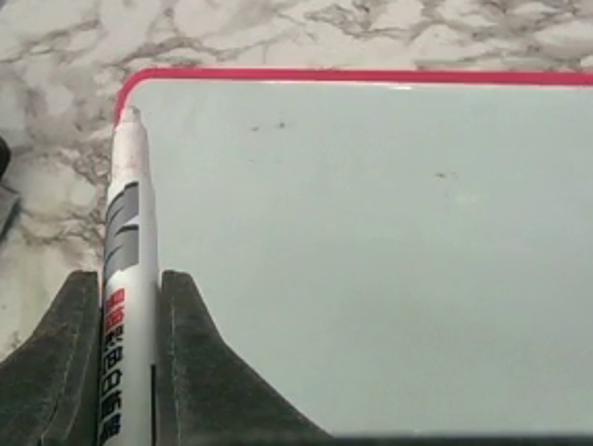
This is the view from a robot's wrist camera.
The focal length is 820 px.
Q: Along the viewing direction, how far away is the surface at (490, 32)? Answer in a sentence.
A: The surface at (490, 32) appears at a camera distance of 59.7 centimetres.
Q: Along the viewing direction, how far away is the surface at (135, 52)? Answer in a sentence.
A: The surface at (135, 52) appears at a camera distance of 74.2 centimetres.
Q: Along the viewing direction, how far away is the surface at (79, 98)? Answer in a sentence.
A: The surface at (79, 98) appears at a camera distance of 74.3 centimetres.
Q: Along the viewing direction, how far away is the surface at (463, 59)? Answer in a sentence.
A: The surface at (463, 59) appears at a camera distance of 59.4 centimetres.
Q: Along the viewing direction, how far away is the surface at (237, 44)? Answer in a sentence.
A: The surface at (237, 44) appears at a camera distance of 69.4 centimetres.
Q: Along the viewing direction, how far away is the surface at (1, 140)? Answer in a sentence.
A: The surface at (1, 140) appears at a camera distance of 72.6 centimetres.
